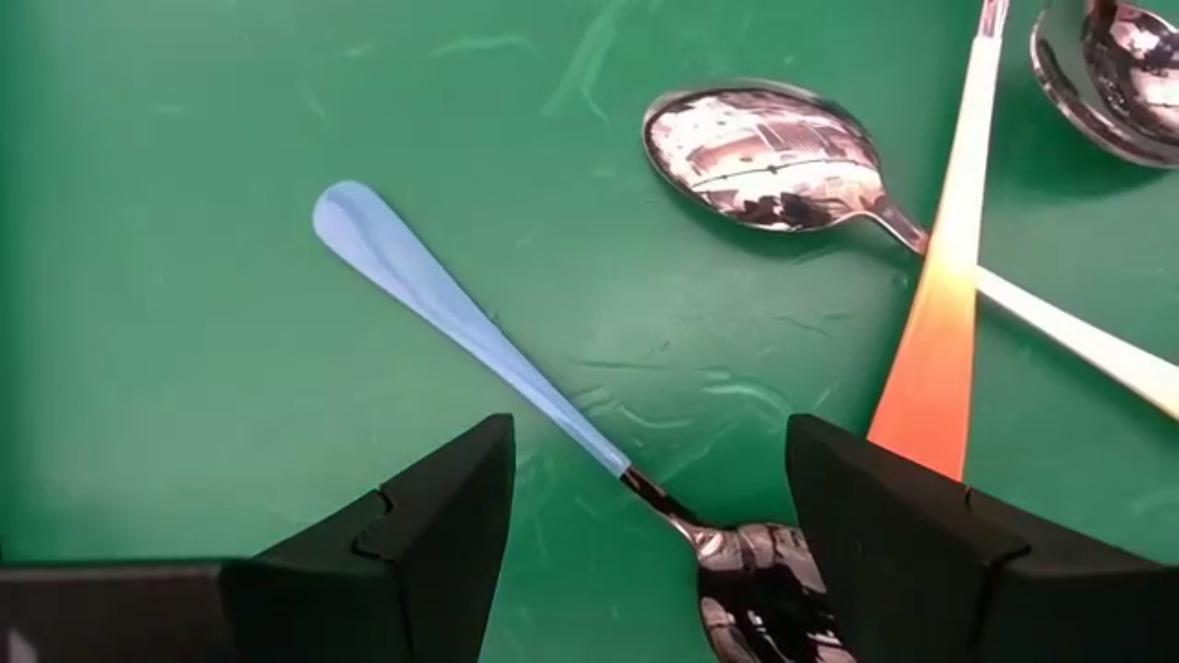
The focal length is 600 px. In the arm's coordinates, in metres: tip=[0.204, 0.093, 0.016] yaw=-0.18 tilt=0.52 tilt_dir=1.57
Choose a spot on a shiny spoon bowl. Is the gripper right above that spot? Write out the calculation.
Shiny spoon bowl: at (1102, 43)
Where the gripper would land: (652, 440)
Offset right in the image ≈ 0.084 m
Offset up in the image ≈ 0.071 m
Image right, in the arm's axes = (cos(yaw), sin(yaw)) = (cos(-0.18), sin(-0.18)) = (0.984, -0.179)
Image up, in the arm's axes = (-sin(yaw), cos(yaw)) = (0.179, 0.984)
Move = offset right × image right + offset up × image up = 0.084 × (0.984, -0.179) + 0.071 × (0.179, 0.984) = (0.095, 0.055) m
Goal = tip + move = (0.204, 0.093) + (0.095, 0.055) = (0.299, 0.148) m
Length of the move = √(0.095² + 0.055²) = 0.110 m
Lined up (within 0.02 m)? 0.110 ≥ 0.02, so no
